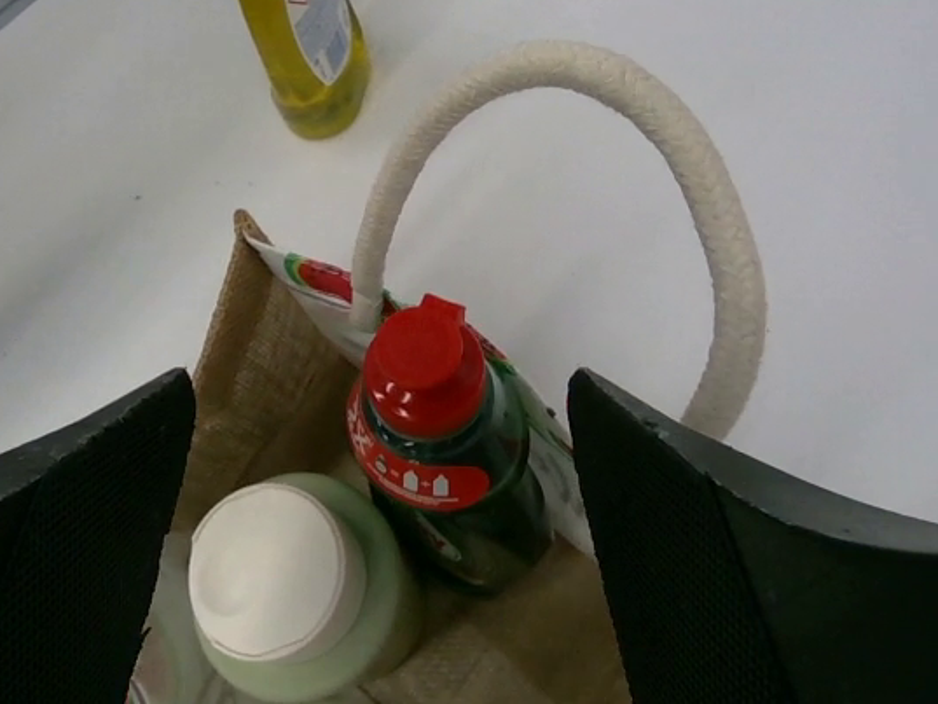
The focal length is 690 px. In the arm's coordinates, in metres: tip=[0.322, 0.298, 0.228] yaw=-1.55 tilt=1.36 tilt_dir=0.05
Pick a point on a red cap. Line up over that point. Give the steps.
Red cap: at (425, 371)
Going straight down, the gripper lands at: (388, 406)
Error right in the picture ≈ 0.009 m
Error up in the picture ≈ 0.005 m
Picture right, in the arm's axes = (cos(yaw), sin(yaw)) = (cos(-1.55), sin(-1.55)) = (0.021, -1.000)
Picture up, in the arm's axes = (-sin(yaw), cos(yaw)) = (1.000, 0.021)
Move = error right × picture right + error up × picture up = 0.009 × (0.021, -1.000) + 0.005 × (1.000, 0.021) = (0.005, -0.009) m
New position = tip + move = (0.322, 0.298) + (0.005, -0.009) = (0.327, 0.289) m
Length of the move = √(0.005² + (-0.009)²) = 0.010 m
Lined up already (within 0.02 m)? 0.010 < 0.02, so yes
